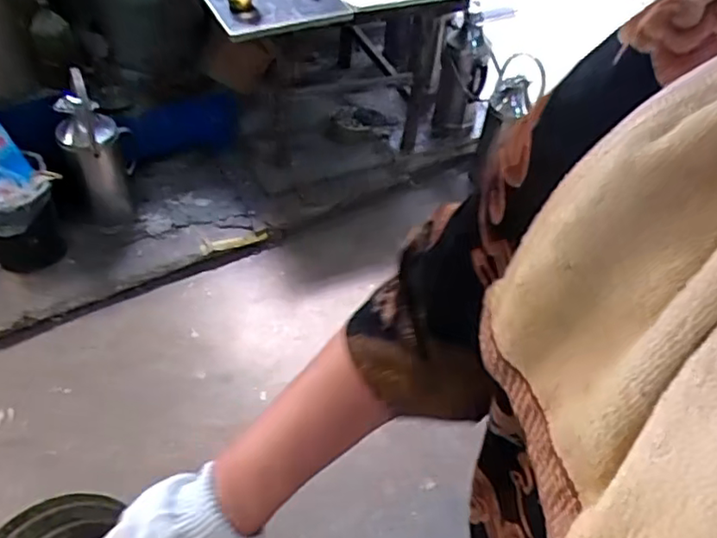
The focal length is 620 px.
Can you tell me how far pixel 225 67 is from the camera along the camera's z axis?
164.1cm

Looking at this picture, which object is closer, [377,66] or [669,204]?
[669,204]

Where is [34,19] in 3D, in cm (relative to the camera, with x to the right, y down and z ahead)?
(-75.1, -57.8, 147.5)

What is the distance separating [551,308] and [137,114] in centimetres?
149.6

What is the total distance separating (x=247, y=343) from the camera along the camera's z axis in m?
1.51

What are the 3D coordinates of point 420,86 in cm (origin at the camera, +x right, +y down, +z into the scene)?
(19.4, -56.8, 198.0)

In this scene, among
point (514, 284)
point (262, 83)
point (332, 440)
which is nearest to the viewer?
point (514, 284)

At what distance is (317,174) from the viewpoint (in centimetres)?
176.3

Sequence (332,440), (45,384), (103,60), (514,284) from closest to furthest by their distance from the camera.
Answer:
(514,284) → (332,440) → (45,384) → (103,60)

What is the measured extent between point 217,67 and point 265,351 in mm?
731

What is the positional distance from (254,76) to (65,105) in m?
0.49

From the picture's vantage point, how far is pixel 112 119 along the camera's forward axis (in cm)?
153.5

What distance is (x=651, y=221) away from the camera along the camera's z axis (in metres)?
0.19

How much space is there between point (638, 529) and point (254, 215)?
1.59 m

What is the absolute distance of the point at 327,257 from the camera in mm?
1708

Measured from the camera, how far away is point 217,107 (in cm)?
167.6

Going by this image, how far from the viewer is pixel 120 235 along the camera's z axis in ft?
5.34

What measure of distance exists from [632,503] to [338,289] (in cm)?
150.0

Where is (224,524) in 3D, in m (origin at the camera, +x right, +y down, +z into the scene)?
(-0.094, 0.179, 0.429)

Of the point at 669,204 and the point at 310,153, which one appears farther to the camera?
the point at 310,153

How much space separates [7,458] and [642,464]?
149.1 centimetres

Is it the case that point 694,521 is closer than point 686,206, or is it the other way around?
point 694,521

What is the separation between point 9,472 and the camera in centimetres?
132.6
